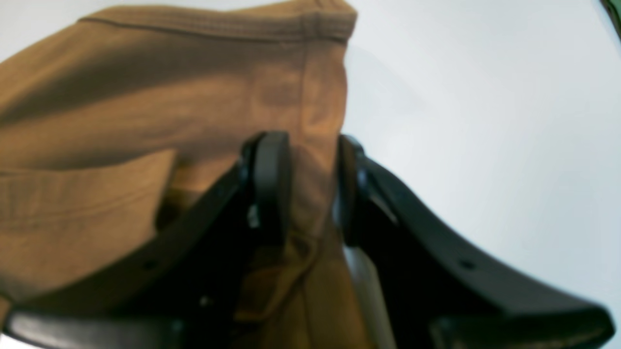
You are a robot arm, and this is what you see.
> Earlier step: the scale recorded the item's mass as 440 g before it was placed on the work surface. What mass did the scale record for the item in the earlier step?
440 g
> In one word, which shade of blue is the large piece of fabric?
Brown
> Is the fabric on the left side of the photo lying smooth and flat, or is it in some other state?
Creased and folded
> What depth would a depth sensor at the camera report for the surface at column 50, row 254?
Maybe 0.105 meters.
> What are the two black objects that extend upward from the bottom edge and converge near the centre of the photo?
Gripper fingers
